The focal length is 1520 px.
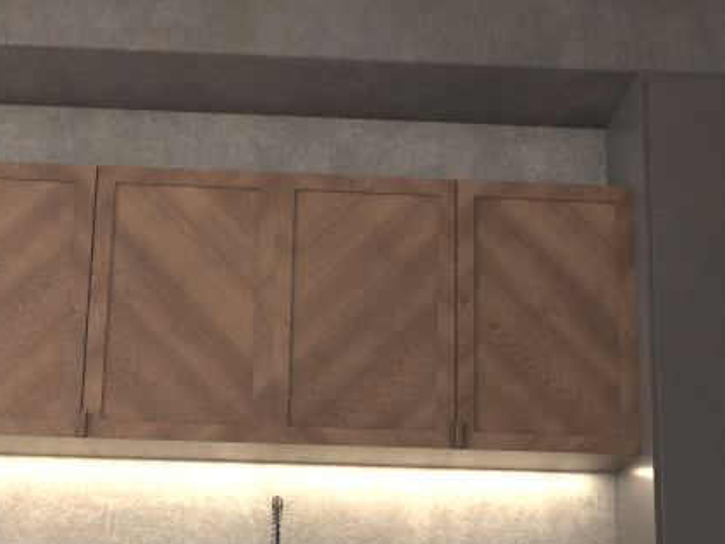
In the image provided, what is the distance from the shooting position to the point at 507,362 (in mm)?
4686

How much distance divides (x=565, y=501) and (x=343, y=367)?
0.89 meters

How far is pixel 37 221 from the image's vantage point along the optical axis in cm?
471

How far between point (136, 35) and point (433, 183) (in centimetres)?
104

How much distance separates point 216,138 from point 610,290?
144cm

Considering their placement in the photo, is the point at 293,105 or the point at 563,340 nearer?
the point at 563,340

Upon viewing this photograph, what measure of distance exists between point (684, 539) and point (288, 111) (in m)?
1.94

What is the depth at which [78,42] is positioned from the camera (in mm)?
4732

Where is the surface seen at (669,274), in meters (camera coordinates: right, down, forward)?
(0.93, 0.01, 4.63)

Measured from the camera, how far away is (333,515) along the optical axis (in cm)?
486

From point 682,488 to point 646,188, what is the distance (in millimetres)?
934

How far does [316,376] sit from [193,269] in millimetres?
505

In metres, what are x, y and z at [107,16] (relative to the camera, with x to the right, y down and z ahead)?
(-0.80, -0.80, 4.76)

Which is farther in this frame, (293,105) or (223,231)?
(293,105)

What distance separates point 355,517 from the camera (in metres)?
4.86

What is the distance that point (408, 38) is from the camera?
4.82 m

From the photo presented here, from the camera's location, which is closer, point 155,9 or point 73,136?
point 155,9

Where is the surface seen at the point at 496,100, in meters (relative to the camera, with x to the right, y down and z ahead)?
(0.45, -0.57, 5.08)

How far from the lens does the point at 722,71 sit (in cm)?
486

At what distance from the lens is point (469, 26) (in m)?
4.84

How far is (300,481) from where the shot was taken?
488 cm
